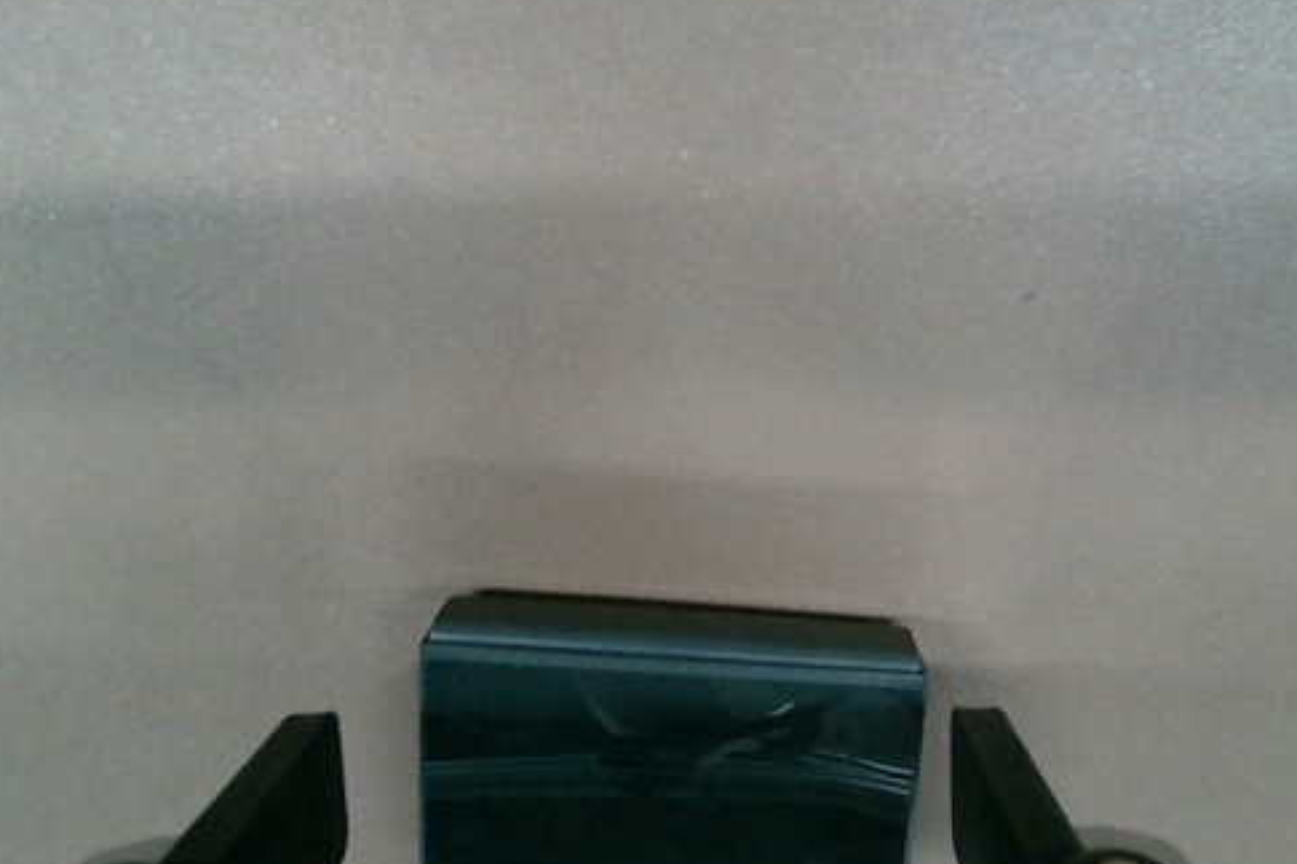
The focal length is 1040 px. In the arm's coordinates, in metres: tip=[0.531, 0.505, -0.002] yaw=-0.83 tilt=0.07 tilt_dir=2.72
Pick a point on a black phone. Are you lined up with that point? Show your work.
Black phone: pixel (669, 830)
Spot straight below the gripper: (647, 728)
Error right in the picture ≈ 0.006 m
Error up in the picture ≈ -0.003 m
Picture right, in the arm's axes = (cos(yaw), sin(yaw)) = (cos(-0.83), sin(-0.83)) = (0.675, -0.738)
Picture up, in the arm's axes = (-sin(yaw), cos(yaw)) = (0.738, 0.675)
Move = error right · picture right + error up · picture up = 0.006 · (0.675, -0.738) + (-0.003) · (0.738, 0.675) = (0.002, -0.006) m
Target = tip + move = (0.531, 0.505) + (0.002, -0.006) = (0.533, 0.499) m
Distance to move = √(0.002² + (-0.006)²) = 0.006 m
Lined up (within 0.02 m)? 0.006 < 0.02, so yes
